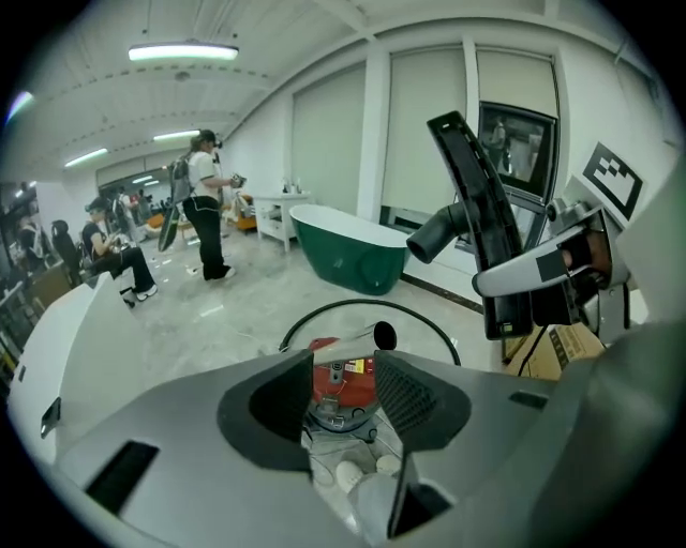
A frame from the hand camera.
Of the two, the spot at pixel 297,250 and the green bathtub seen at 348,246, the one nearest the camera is the green bathtub seen at 348,246.
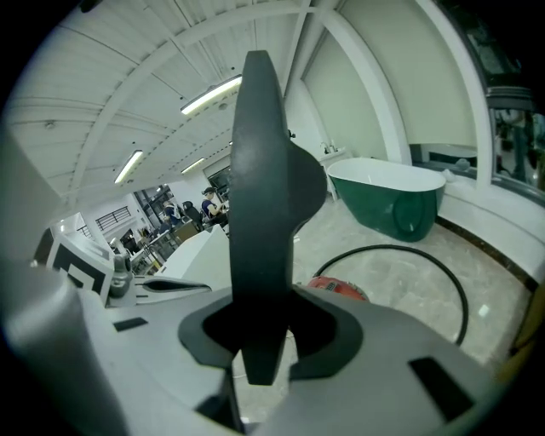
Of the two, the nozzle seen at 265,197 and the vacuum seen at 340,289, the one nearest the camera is the nozzle.
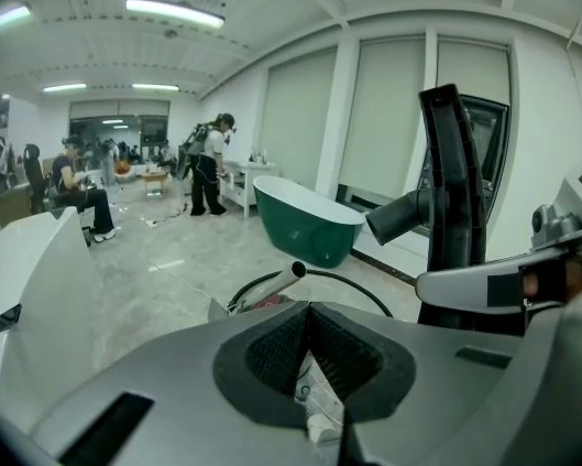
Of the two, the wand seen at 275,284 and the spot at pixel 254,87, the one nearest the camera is the wand seen at 275,284.
